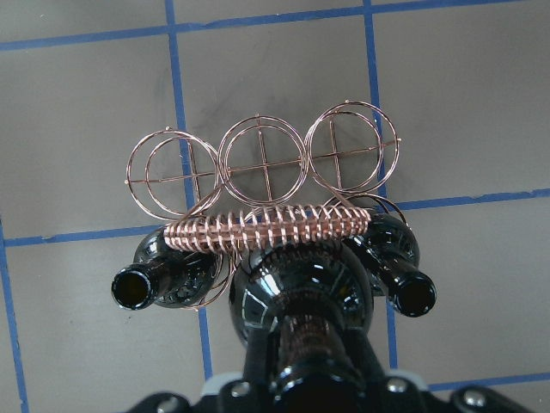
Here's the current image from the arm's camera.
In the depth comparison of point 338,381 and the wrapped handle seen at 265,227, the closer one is point 338,381.
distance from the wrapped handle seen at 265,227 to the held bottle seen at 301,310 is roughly 4.0 cm
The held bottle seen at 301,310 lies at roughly 15.6 cm from the camera.
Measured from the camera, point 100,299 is 50.2 cm away.
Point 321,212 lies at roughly 18.7 cm from the camera.
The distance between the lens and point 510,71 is 48.0 cm.
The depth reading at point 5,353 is 50.7 cm.
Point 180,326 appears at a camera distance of 50.5 cm.
